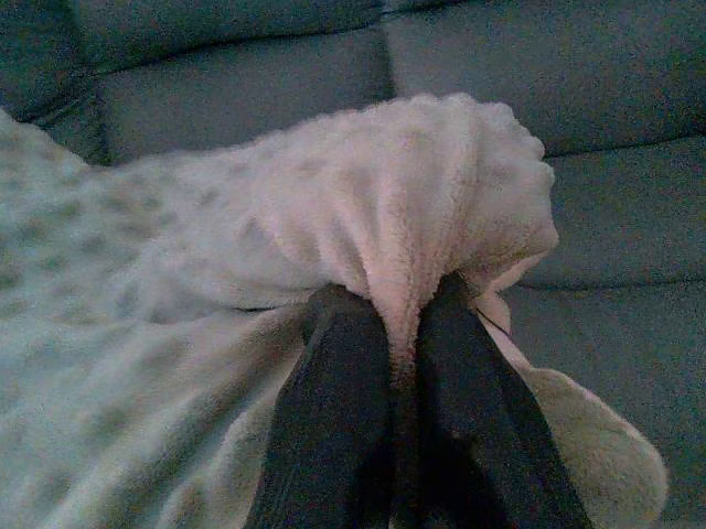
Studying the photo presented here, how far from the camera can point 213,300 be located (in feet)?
0.388

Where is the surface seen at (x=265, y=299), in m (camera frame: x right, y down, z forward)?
(-0.022, 0.010, 0.111)

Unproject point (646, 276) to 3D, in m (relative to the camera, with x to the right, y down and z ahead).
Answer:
(0.320, 0.017, 0.483)

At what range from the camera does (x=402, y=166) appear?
0.302 feet

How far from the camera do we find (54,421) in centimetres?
9.8

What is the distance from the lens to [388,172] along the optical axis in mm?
92

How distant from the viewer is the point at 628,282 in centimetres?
48.2

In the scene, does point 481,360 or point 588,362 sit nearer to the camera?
point 481,360

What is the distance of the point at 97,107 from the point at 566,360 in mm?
868

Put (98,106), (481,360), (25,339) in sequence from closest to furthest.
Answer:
1. (481,360)
2. (25,339)
3. (98,106)

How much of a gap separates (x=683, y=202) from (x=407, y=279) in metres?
0.610

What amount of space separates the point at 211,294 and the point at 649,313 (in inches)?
17.95

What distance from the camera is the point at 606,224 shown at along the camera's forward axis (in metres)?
0.534

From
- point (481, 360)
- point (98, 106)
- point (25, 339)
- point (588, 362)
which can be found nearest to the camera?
point (481, 360)

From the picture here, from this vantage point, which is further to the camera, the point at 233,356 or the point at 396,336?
the point at 233,356

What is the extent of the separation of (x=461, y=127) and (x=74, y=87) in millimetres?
930

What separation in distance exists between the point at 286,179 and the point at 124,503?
0.253 ft

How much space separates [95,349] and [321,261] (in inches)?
2.69

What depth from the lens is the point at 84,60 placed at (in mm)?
780

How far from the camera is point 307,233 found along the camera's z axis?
0.317 ft

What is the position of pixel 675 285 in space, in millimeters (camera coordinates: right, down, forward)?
(328, 26, 451)

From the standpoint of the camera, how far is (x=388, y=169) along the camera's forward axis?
0.304ft
